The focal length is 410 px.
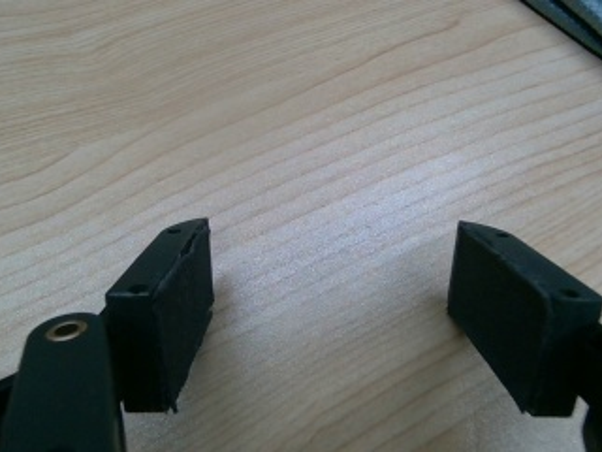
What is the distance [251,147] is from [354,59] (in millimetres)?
58

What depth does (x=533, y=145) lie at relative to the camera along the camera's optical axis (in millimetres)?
135

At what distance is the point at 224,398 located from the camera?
0.307 ft

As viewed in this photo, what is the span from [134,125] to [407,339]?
109mm

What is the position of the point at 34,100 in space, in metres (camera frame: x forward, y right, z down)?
(0.141, -0.094, -0.044)

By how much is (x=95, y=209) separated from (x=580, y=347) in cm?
12.0

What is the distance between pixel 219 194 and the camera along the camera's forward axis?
123 mm

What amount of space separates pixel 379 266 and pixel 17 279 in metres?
0.097

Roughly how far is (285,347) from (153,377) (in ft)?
0.128

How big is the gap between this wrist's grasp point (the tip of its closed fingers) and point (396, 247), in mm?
20

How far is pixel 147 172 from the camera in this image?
0.414ft

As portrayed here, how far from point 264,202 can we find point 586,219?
0.311 ft

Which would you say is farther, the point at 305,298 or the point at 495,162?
the point at 495,162

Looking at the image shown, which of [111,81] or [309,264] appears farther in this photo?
[111,81]

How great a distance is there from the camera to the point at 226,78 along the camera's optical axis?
0.488 ft

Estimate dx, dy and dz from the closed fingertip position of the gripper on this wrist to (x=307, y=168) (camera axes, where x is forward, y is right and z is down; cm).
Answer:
(1.5, -0.5, -2.6)

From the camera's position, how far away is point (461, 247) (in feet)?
0.289

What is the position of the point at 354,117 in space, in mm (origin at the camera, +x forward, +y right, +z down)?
(140, 18, -37)

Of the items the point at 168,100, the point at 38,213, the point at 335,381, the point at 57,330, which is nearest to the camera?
the point at 57,330

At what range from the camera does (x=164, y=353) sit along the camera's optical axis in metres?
0.067

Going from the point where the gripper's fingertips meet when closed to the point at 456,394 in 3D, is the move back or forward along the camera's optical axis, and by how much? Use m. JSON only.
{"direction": "back", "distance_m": 0.018}

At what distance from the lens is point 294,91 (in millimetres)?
146

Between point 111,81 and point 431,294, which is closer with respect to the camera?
point 431,294

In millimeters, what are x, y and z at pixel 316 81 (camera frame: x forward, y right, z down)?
(149, 6, -52)

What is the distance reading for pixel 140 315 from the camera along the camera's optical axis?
0.212ft

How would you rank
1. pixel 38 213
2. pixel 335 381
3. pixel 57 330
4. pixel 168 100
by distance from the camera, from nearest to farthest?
pixel 57 330
pixel 335 381
pixel 38 213
pixel 168 100

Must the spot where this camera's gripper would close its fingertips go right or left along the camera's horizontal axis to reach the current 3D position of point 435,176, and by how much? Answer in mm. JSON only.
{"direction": "right", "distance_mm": 35}
